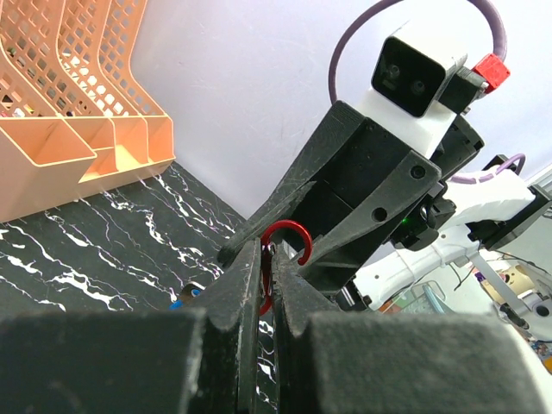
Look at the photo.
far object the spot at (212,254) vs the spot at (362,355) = spot at (212,254)
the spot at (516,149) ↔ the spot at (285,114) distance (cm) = 46.9
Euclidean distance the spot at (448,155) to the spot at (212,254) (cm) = 42.4
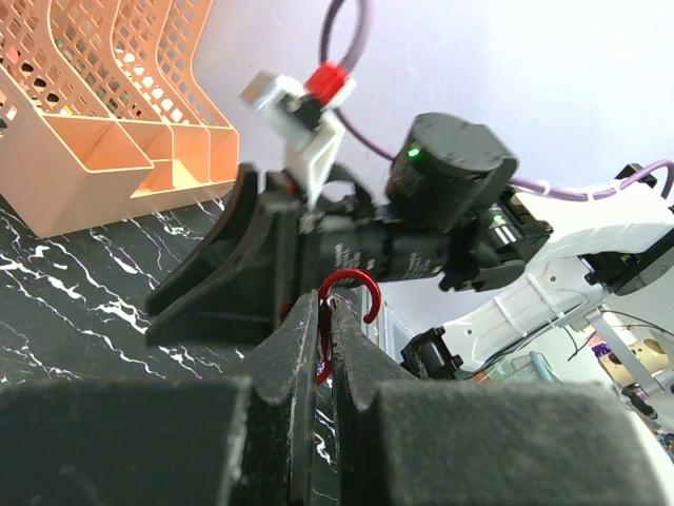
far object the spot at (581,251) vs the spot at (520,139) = spot at (520,139)
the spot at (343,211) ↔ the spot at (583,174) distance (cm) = 61.4
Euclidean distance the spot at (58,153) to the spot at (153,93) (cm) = 27.5
